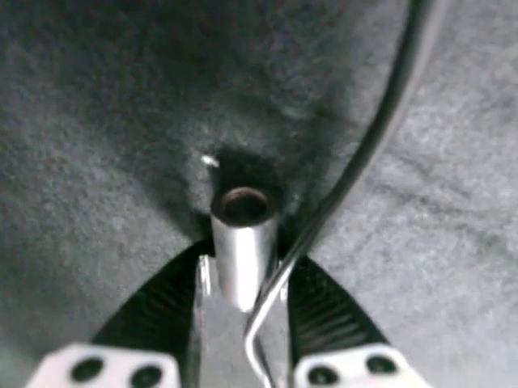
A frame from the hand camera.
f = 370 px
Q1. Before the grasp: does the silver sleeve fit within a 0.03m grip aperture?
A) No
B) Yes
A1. B)

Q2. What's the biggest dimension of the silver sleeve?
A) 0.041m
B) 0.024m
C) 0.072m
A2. A)

